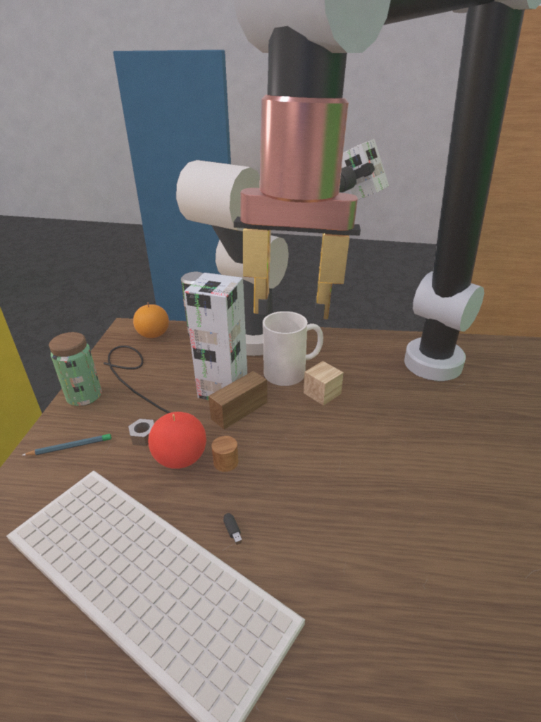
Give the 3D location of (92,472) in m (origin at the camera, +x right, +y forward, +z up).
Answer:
(-0.254, 0.649, -0.159)

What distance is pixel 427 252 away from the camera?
3794mm

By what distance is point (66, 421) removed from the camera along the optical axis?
758mm

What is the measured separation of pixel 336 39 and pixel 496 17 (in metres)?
0.329

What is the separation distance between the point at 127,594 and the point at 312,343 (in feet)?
1.942

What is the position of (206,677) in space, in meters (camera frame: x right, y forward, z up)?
(-0.061, 0.434, -0.302)

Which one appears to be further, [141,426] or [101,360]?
[101,360]

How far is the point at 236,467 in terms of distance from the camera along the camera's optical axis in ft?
2.202

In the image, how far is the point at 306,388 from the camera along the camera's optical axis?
802 millimetres

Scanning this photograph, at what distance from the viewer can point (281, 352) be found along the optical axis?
2.597ft

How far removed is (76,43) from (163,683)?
15.018 ft

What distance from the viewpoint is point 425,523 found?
0.590 metres

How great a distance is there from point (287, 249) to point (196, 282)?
22.3 centimetres

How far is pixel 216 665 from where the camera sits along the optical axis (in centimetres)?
44.5

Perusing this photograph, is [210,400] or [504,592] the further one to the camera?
[210,400]

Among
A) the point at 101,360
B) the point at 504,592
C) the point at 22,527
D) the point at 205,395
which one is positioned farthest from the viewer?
the point at 101,360

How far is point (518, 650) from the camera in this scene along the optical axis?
0.466m

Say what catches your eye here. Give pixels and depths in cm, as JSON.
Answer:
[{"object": "plug", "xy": [232, 527], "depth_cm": 57.3}, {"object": "nut", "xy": [139, 429], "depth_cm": 72.8}]
